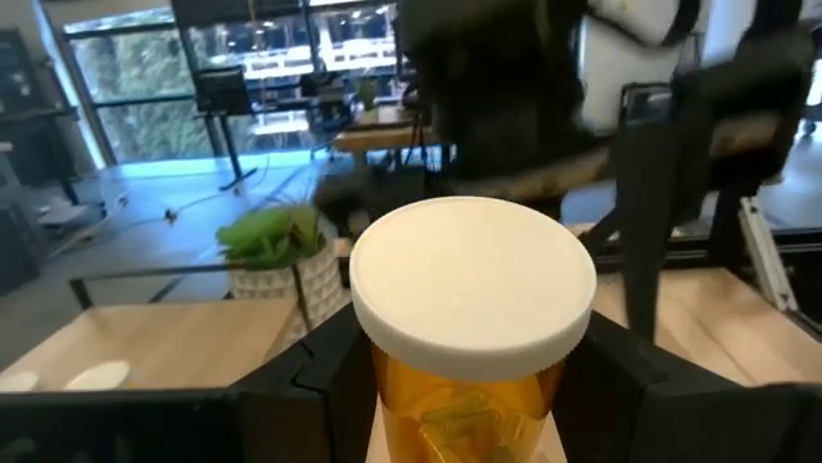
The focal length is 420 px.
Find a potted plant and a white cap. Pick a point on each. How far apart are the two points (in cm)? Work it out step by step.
Potted plant: pixel (275, 239), depth ≈ 48.0 cm
White cap: pixel (475, 274), depth ≈ 7.2 cm
Difference across the image ≈ 17.2 cm
Depth difference = 48.0 − 7.2 = 40.8 cm
Distance = √(difference across the image² + depth difference²) = √(17.2² + 40.8²) = 44.3 cm
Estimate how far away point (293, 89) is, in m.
3.634
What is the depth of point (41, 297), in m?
2.343
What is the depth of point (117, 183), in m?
4.007
